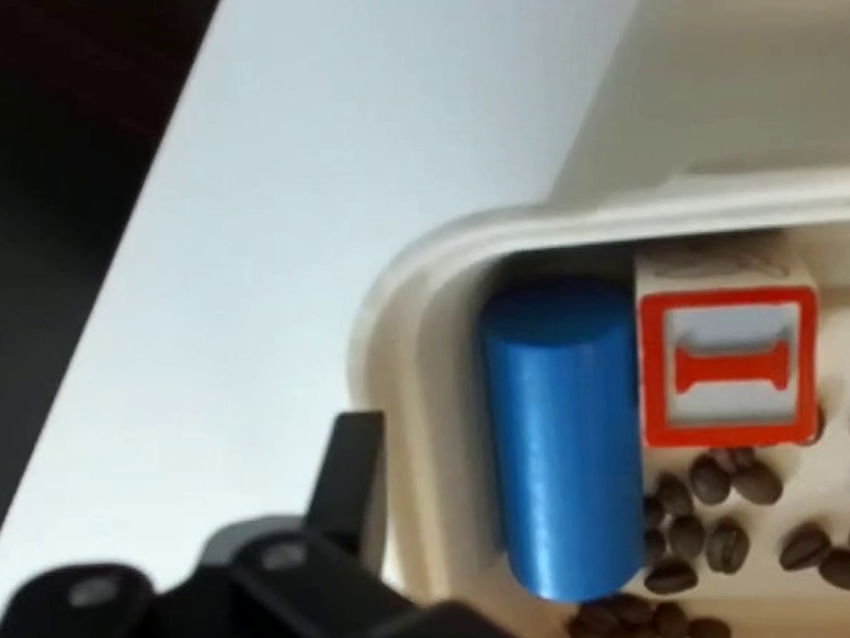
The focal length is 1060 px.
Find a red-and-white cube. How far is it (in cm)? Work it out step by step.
Position in the image: (725, 285)
Opposite edges: (637, 343), (815, 336)
Span in pixels = √((815 - 637)² + (343 - 336)²) = 178 px
Actual span ≈ 2.9 cm
Distance from the camera = focal length × actual span / span in pixels = 1060 × 2.9 / 178 = 17.3 cm
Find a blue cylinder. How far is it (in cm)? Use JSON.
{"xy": [557, 335], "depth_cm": 19.0}
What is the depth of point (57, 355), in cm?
54.7
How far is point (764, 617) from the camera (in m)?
0.25
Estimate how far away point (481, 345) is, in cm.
20.1
